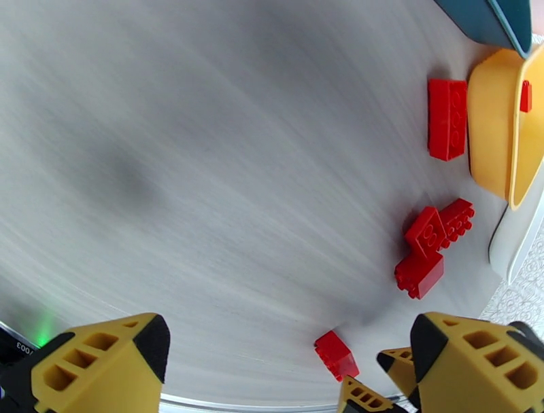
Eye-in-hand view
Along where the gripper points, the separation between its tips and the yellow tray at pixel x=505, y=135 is 13.0 cm.
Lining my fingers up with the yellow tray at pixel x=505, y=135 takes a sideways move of 19.5 cm right.
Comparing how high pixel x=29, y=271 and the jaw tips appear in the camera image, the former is higher.
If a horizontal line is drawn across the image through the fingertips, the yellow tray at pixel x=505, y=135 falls above it.
